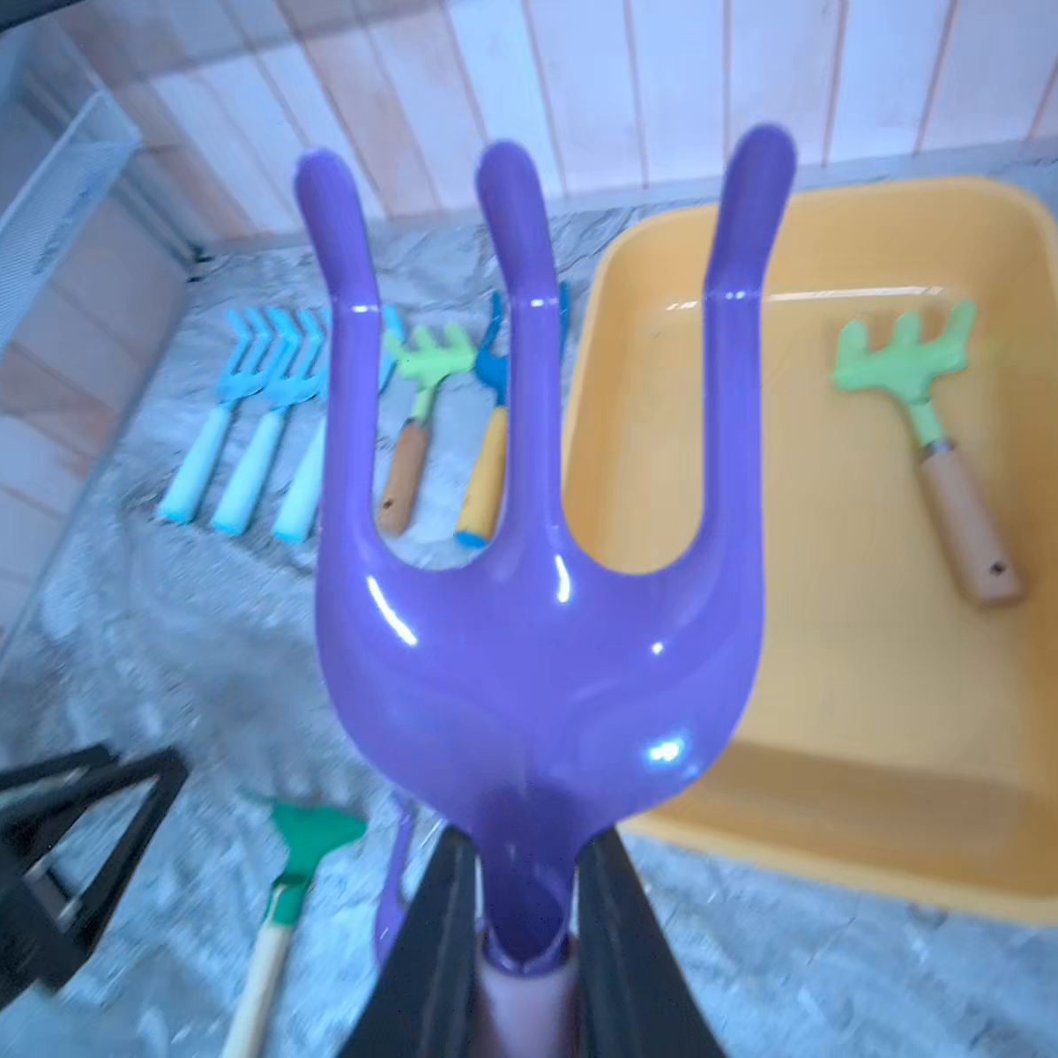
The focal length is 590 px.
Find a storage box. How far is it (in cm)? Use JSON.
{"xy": [864, 686], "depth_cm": 31.0}
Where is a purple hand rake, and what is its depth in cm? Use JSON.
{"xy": [536, 587], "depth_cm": 9.5}
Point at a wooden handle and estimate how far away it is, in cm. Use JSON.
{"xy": [969, 526], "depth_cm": 30.8}
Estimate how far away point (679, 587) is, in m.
0.094
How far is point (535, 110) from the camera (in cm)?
51.6
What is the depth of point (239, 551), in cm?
49.8
